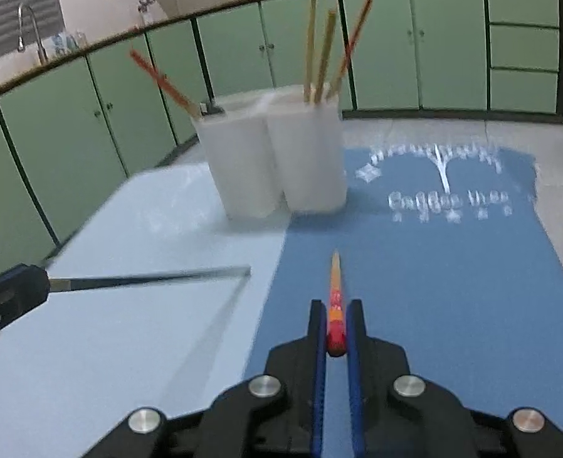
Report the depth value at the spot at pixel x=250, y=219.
About 43.2 centimetres.
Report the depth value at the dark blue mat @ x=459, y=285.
About 28.1 centimetres.
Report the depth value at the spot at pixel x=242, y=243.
About 39.8 centimetres.
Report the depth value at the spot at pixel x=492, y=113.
About 172.2 centimetres.
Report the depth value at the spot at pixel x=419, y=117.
About 192.7 centimetres.
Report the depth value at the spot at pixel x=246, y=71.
About 218.3 centimetres.
